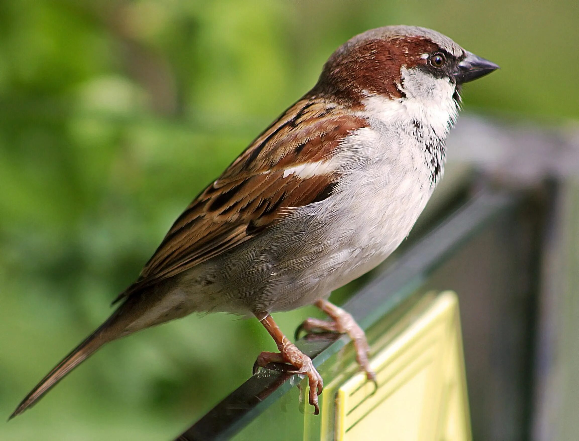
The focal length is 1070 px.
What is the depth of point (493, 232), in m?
0.33
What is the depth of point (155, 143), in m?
0.36
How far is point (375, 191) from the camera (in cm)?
25.1
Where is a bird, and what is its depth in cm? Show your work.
Pixel: (306, 202)
Edges: (14, 414), (465, 50)
Size in the image = sqrt((465 - 14)^2 + (414 - 50)^2) = 580 px
Physical size ≈ 14.3 cm
Distance from the camera = focal length * physical size / size in the image = 1070 * 14.3 / 580 = 26.4 cm
